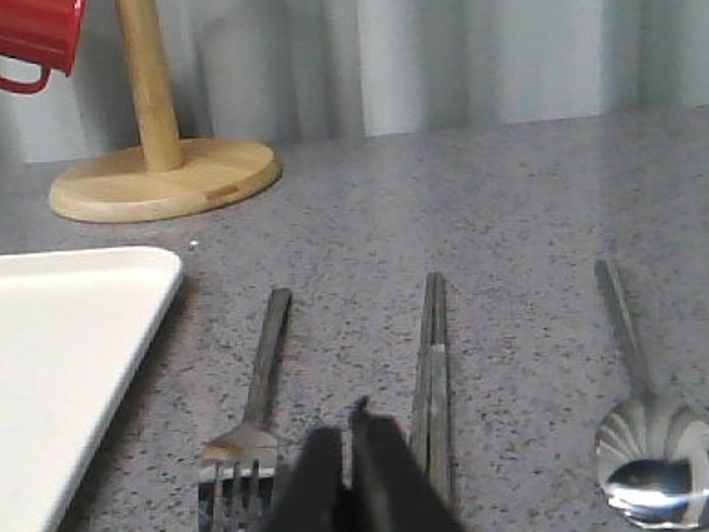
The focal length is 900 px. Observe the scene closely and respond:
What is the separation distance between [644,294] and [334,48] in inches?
13.47

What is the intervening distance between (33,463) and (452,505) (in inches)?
5.58

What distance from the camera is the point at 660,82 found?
26.00 inches

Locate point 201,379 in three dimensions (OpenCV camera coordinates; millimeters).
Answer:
(-60, 44, 350)

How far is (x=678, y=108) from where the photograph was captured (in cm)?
65.5

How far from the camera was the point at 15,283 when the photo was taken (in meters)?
0.45

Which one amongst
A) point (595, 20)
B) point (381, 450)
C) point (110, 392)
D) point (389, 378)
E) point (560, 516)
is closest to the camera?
point (381, 450)

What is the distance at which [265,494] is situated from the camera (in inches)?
10.32

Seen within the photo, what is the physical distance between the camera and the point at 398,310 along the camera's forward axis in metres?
0.39

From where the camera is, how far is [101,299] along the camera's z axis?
1.391 ft

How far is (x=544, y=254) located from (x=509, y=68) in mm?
261

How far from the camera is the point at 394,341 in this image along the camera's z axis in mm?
365

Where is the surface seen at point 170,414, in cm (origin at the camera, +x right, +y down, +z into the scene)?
(-6.7, 5.4, 32.7)

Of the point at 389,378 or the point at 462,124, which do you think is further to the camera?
the point at 462,124

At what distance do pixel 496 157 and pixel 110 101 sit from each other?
294 mm

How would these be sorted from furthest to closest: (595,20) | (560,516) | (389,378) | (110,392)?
(595,20) > (389,378) > (110,392) > (560,516)

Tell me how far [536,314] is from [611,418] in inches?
3.66

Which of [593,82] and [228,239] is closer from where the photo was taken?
[228,239]

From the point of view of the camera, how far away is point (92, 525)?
0.27 m

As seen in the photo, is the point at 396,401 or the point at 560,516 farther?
the point at 396,401

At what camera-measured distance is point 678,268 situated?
405 millimetres

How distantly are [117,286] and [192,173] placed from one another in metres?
0.15

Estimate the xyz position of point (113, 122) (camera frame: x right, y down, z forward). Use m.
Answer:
(-0.183, -0.109, 0.677)
